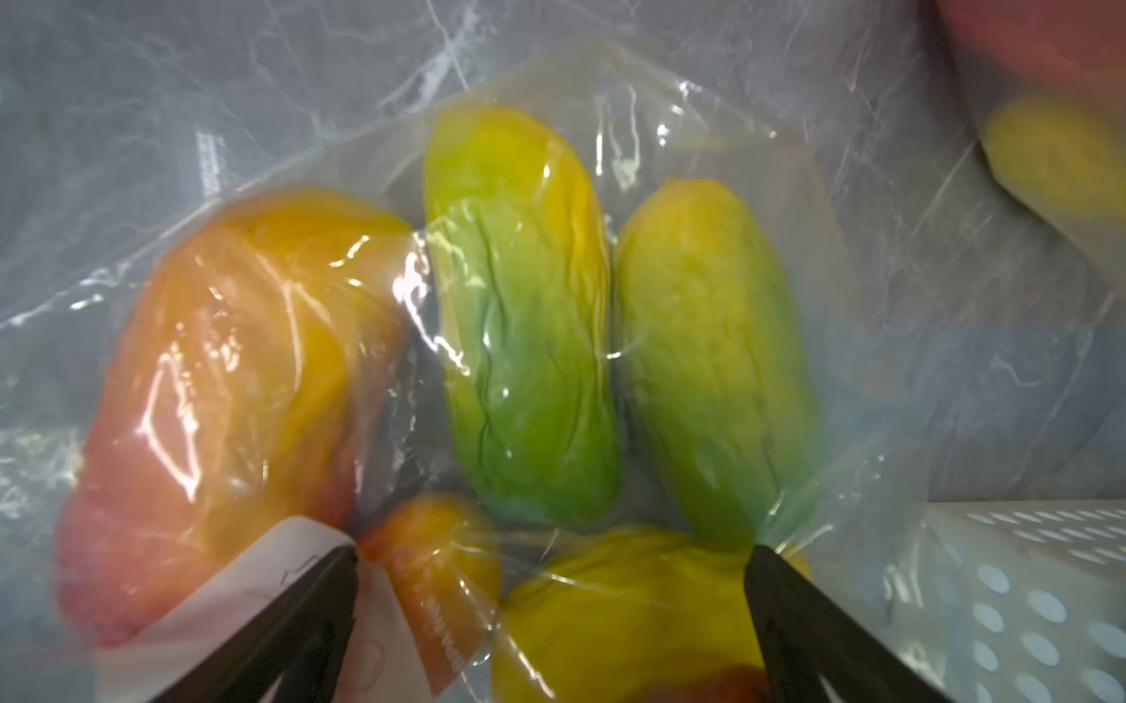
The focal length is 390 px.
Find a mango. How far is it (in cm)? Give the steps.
Pixel: (518, 247)
Edges: (439, 319), (607, 311)
Apparent size = √((607 − 439)² + (319 − 311)²) = 168 px
Real size ≈ 4.8 cm
Distance from the camera = focal length × real size ÷ apparent size = 390 × 4.8 ÷ 168 = 11.1 cm
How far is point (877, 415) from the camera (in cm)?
18.8
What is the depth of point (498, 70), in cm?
13.9
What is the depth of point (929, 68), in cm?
18.1
